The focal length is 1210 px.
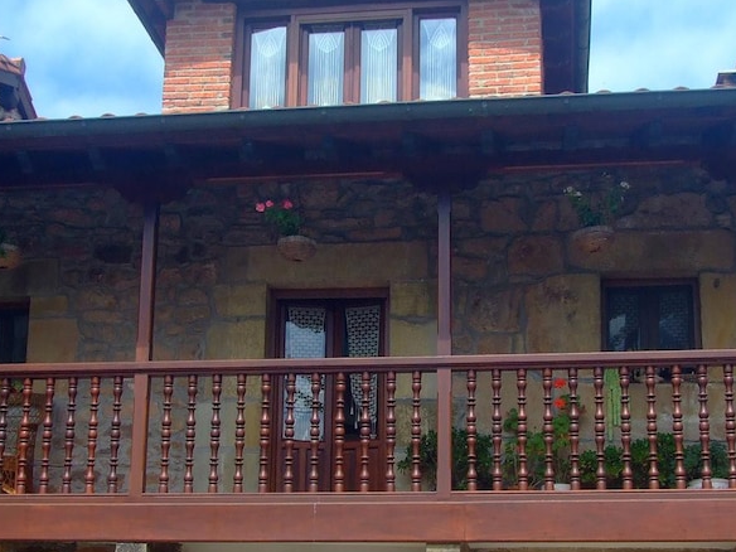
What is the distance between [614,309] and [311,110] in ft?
9.15

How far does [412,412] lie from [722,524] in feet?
7.28

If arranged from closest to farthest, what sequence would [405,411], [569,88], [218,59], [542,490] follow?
[542,490]
[405,411]
[218,59]
[569,88]

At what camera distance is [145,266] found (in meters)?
8.29

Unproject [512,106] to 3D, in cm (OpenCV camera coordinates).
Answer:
(90, -105, 769)

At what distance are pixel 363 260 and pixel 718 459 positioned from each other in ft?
9.71

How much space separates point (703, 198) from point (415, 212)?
2.13 m

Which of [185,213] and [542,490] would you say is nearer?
[542,490]

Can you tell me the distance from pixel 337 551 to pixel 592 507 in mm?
1890

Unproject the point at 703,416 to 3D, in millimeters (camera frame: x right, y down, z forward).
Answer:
(2010, 840, 7209)

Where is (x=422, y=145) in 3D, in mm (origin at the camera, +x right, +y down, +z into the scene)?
(359, -845, 8026)

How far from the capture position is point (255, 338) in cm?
912

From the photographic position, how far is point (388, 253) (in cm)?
917

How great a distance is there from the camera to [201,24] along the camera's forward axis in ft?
35.5

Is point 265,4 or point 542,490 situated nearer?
point 542,490

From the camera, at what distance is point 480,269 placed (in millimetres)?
9063

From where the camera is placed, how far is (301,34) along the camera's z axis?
10.7 m

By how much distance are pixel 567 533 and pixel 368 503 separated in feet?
4.02

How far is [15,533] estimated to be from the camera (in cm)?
764

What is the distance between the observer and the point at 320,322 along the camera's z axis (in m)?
9.34

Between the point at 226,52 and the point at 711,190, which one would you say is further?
the point at 226,52

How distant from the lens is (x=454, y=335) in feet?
29.4

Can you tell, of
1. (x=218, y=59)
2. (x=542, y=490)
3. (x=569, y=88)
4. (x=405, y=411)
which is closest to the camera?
(x=542, y=490)
